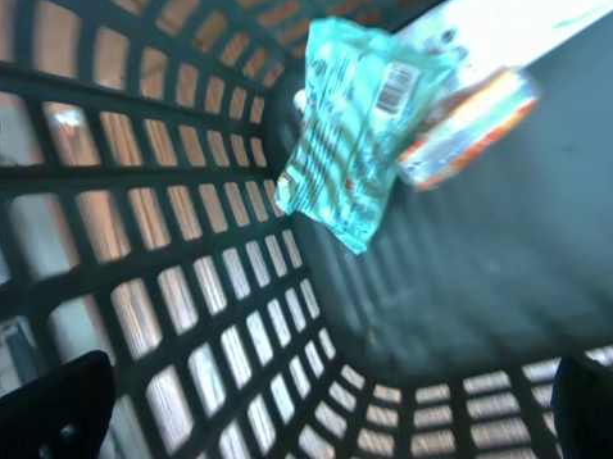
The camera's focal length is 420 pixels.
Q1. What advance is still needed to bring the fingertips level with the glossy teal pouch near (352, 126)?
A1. ~16.5 centimeters

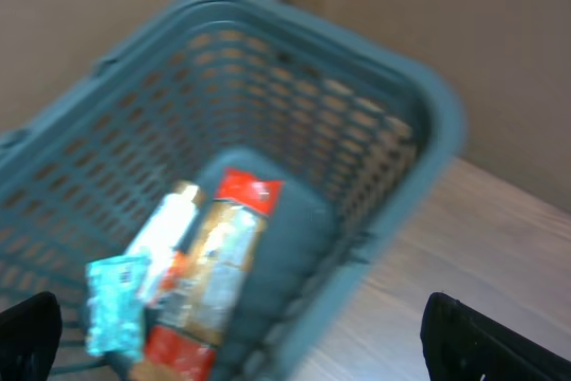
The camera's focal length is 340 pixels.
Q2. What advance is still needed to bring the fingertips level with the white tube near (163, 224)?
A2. ~34.4 centimeters

